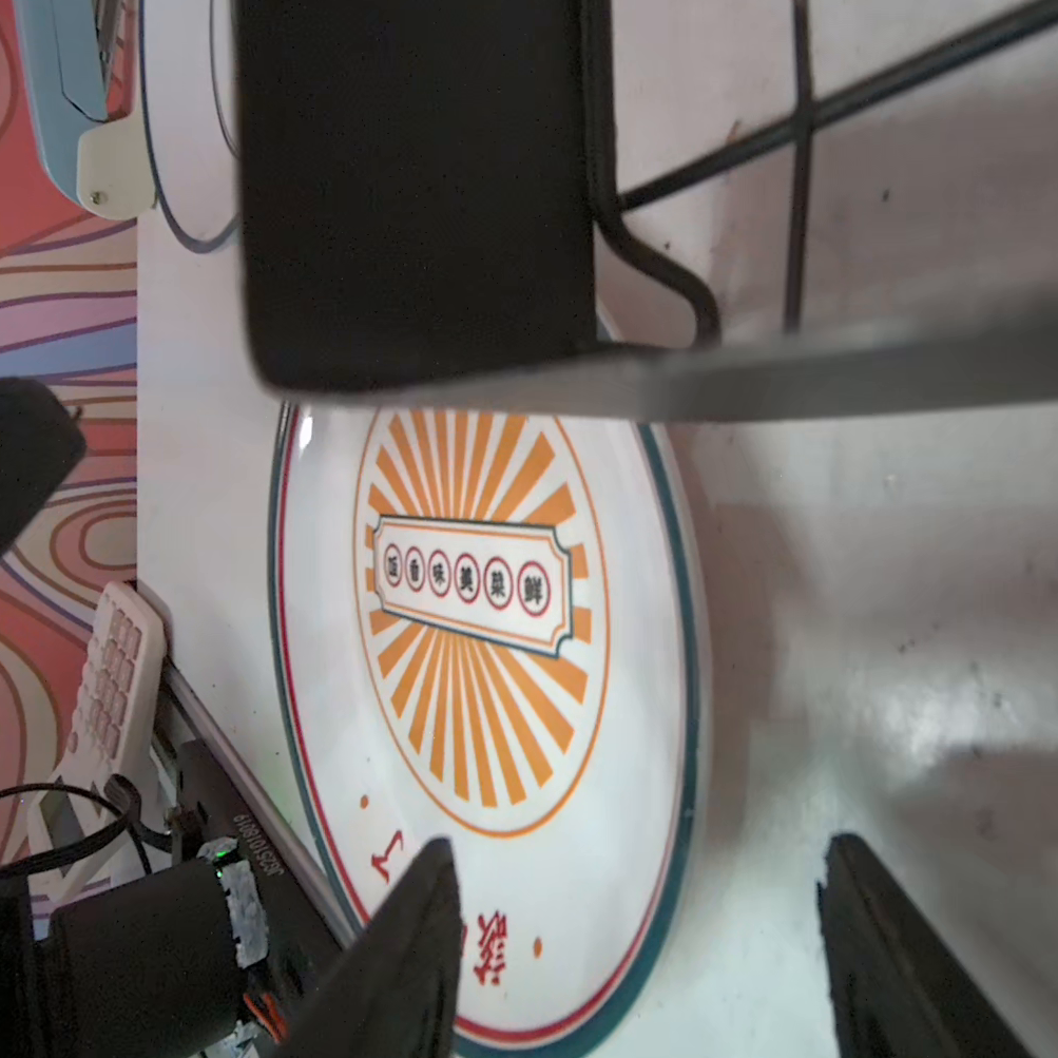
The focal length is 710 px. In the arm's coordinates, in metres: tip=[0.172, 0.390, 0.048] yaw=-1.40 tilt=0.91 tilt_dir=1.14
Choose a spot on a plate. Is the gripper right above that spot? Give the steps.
Plate: pixel (483, 572)
Where the gripper would land: (777, 790)
Error right in the image ≈ -0.078 m
Error up in the image ≈ 0.029 m
Image right, in the arm's axes = (cos(yaw), sin(yaw)) = (cos(-1.40), sin(-1.40)) = (0.170, -0.985)
Image up, in the arm's axes = (-sin(yaw), cos(yaw)) = (0.985, 0.170)
Move = error right × image right + error up × image up = -0.078 × (0.170, -0.985) + 0.029 × (0.985, 0.170) = (0.015, 0.082) m
Target = tip + move = (0.172, 0.390) + (0.015, 0.082) = (0.187, 0.472) m
Distance to move = √(0.015² + 0.082²) = 0.083 m
Lined up (within 0.02 m)? 0.083 ≥ 0.02, so no
